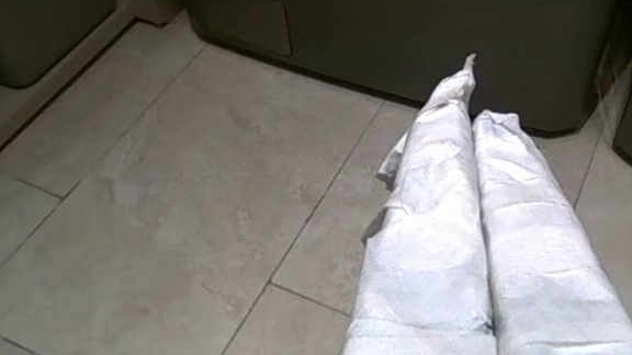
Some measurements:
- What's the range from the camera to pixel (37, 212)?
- Around 42.9 in.
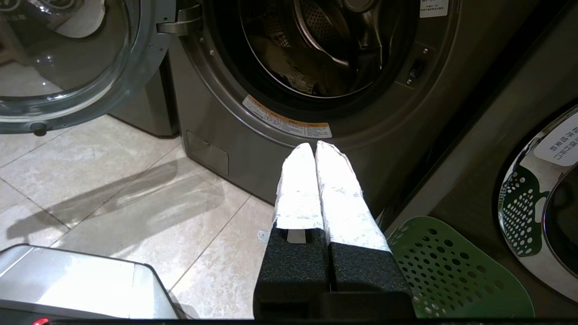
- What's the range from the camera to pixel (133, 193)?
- Around 35.7 in.
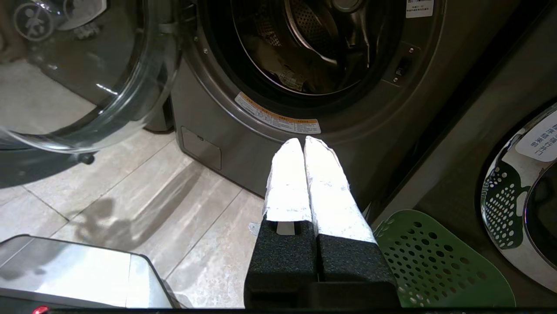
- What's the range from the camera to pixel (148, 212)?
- Around 34.0 in.
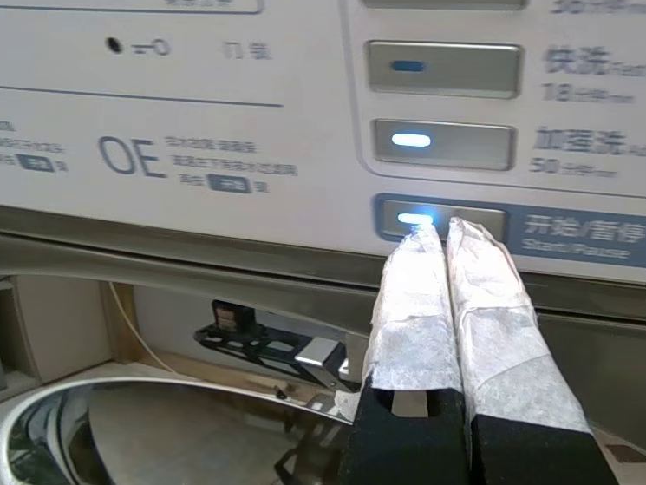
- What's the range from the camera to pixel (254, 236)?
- Around 6.2 in.
